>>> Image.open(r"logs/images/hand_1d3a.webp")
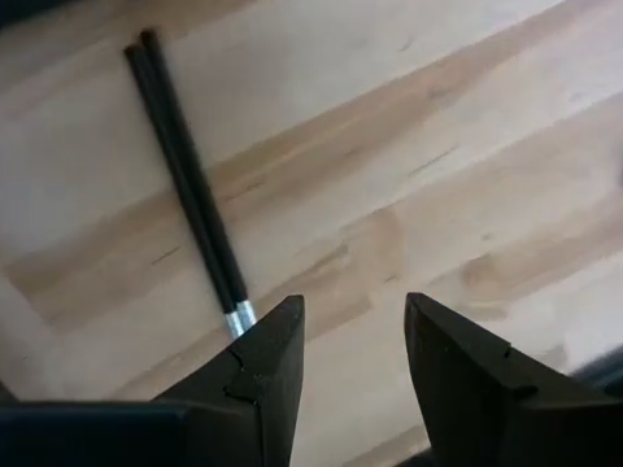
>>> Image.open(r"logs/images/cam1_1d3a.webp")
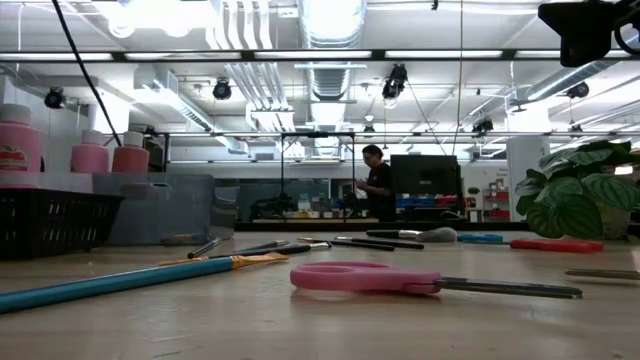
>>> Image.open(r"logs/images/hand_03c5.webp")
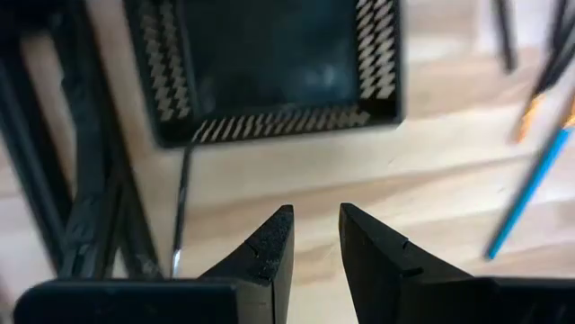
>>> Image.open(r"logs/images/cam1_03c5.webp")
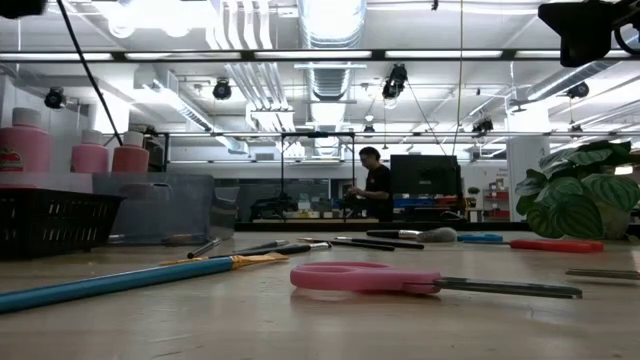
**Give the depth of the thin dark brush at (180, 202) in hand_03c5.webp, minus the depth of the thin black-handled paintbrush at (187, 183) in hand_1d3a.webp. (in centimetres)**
8.4

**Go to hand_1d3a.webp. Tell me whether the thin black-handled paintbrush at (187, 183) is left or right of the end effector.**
left

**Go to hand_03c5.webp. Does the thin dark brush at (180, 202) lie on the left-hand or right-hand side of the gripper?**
left

